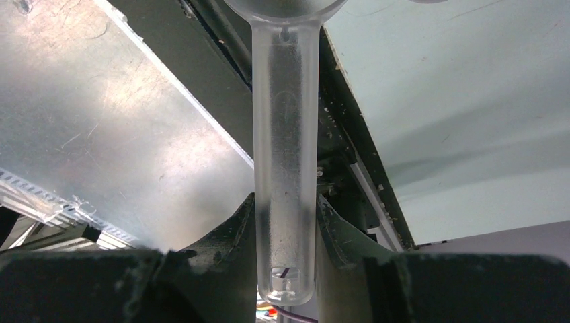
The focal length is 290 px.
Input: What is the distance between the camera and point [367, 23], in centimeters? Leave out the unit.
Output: 25
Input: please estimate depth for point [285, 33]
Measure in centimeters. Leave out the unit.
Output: 10
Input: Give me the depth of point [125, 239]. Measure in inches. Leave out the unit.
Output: 23
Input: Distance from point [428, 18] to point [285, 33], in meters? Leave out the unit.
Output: 0.20
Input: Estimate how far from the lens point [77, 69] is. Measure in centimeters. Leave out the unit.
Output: 29
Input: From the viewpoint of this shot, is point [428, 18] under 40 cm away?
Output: Yes.
